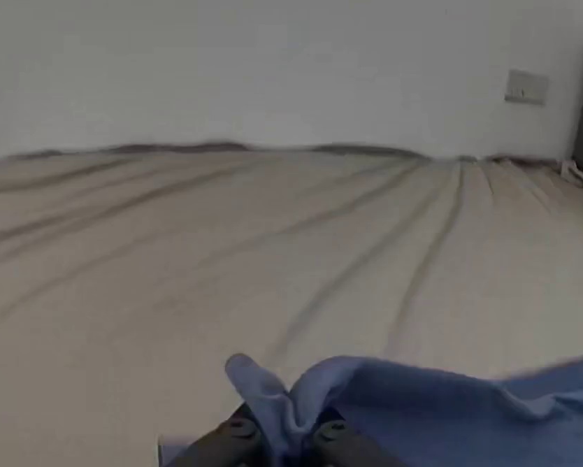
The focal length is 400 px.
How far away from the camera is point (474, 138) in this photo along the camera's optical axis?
117.6 centimetres

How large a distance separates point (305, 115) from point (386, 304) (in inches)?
28.60

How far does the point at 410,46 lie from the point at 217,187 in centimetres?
68.2

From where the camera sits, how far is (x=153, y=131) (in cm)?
108.6

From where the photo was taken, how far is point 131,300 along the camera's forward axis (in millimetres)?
508

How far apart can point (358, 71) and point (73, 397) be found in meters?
1.027

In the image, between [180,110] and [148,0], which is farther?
[180,110]

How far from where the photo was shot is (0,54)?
0.905 meters

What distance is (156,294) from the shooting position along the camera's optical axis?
523mm

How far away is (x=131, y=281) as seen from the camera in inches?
21.46

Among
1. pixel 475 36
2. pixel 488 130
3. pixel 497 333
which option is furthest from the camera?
pixel 488 130

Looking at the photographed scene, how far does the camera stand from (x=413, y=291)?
0.558m

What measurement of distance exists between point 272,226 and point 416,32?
2.430 ft

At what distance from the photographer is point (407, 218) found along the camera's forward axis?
0.770 m

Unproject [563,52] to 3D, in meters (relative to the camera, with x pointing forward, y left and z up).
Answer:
(1.034, -0.903, 0.603)

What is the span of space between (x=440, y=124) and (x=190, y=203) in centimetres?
80.4

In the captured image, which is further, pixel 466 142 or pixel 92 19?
pixel 466 142

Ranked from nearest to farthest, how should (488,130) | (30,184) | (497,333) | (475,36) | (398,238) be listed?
(497,333)
(398,238)
(30,184)
(475,36)
(488,130)

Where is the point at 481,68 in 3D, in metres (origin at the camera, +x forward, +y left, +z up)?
(1.062, -0.583, 0.503)

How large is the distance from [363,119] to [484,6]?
518 millimetres

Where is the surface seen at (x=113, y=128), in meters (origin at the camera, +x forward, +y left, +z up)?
(1.067, 0.521, 0.309)

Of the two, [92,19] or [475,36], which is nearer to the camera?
[92,19]

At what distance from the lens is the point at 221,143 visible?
1.124m
